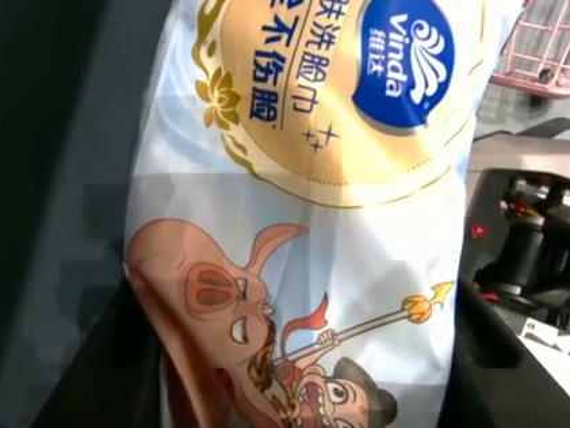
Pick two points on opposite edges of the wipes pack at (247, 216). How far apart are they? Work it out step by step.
Physical span: about 6.9 cm
Edges: (131, 194), (458, 256)
Span in pixels = sqrt((458 - 131)^2 + (256 - 194)^2) = 333 px
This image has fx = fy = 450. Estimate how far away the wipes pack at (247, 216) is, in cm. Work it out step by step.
Distance from the camera = focal length * physical span / span in pixels = 450 * 6.9 / 333 = 9.3 cm
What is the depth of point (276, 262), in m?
0.090
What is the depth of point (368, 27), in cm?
8.2
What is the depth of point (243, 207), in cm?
9.2
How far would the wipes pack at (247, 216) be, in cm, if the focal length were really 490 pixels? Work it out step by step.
Distance from the camera = focal length * physical span / span in pixels = 490 * 6.9 / 333 = 10.2 cm
